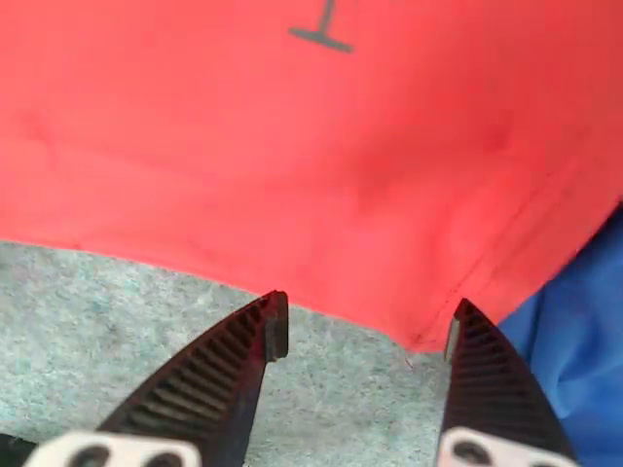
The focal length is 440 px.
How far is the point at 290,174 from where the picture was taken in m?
0.143

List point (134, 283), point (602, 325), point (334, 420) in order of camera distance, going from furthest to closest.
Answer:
point (334, 420), point (134, 283), point (602, 325)

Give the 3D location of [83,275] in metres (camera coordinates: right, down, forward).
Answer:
(-0.098, 0.017, 0.183)

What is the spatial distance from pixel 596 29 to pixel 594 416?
5.95 inches

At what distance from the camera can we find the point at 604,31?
11.0cm

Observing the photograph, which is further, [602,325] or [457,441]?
[602,325]

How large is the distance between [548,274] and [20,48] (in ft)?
0.573

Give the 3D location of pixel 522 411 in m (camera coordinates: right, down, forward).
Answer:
(0.038, 0.034, 0.083)

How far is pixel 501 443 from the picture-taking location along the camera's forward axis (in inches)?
2.85

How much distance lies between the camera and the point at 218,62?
0.125 m

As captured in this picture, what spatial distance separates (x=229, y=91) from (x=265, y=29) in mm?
21

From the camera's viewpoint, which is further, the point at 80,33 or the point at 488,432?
the point at 80,33

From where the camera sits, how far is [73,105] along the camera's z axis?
13.7 cm

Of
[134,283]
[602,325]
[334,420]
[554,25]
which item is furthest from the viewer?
[334,420]

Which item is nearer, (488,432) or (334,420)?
(488,432)

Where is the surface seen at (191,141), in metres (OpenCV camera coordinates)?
(-0.041, -0.029, 0.140)

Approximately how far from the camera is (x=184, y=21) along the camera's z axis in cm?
11.9

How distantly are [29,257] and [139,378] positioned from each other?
8.2 cm

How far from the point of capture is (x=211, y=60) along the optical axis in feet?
0.409

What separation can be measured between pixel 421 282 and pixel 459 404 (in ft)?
0.246

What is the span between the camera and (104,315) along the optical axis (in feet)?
0.644

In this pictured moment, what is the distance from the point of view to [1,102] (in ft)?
0.454

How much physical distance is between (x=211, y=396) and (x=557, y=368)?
126 mm
